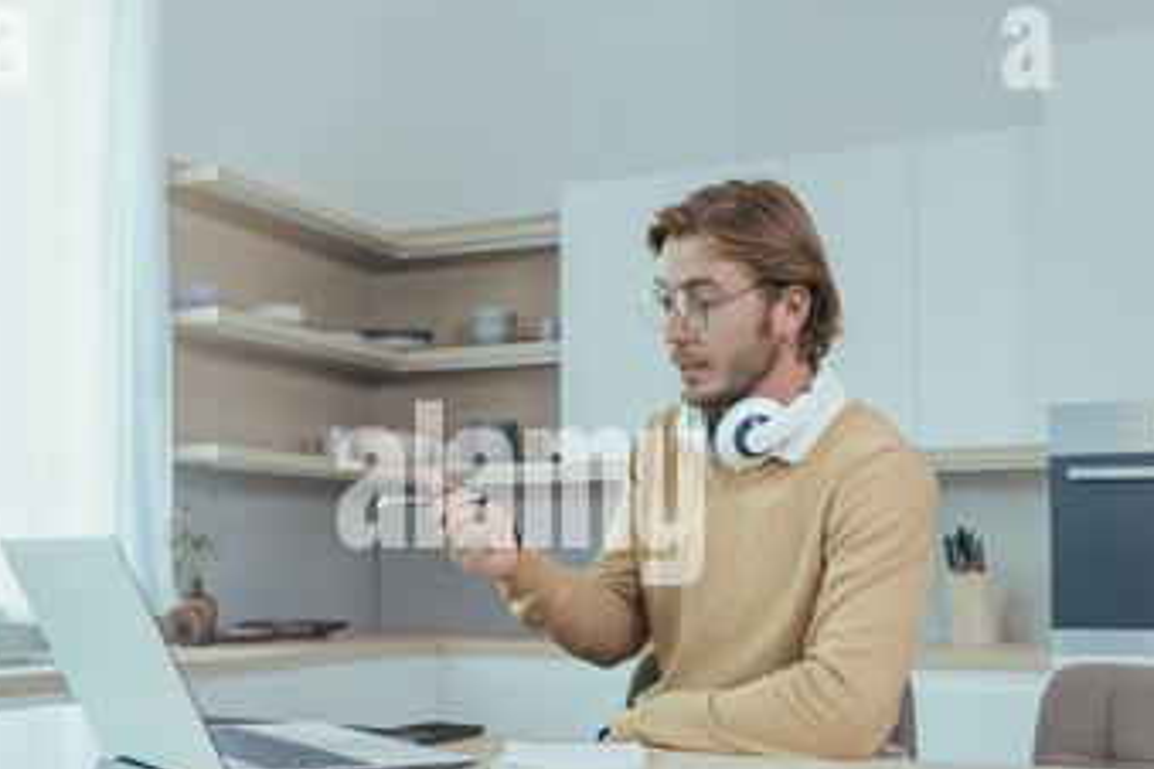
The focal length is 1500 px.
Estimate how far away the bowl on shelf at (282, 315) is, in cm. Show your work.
Opposite edges: (250, 309), (307, 319)
True size ≈ 13.7 cm
Size in pixels = sqrt((307 - 250)^2 + (319 - 309)^2) = 58 px
Distance = focal length * true size / size in pixels = 1500 * 13.7 / 58 = 354.3 cm
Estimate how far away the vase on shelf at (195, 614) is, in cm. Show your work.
Opposite edges: (194, 575), (194, 645)
True size ≈ 15.1 cm
Size in pixels = 645 - 575 = 70 px
Distance = focal length * true size / size in pixels = 1500 * 15.1 / 70 = 323.6 cm
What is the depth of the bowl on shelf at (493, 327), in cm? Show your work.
Opposite edges: (469, 324), (517, 324)
True size ≈ 12.4 cm
Size in pixels = 517 - 469 = 48 px
Distance = focal length * true size / size in pixels = 1500 * 12.4 / 48 = 387.5 cm
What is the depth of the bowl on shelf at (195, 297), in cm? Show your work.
Opposite edges: (171, 297), (219, 293)
True size ≈ 10.9 cm
Size in pixels = sqrt((219 - 171)^2 + (297 - 293)^2) = 48 px
Distance = focal length * true size / size in pixels = 1500 * 10.9 / 48 = 340.6 cm
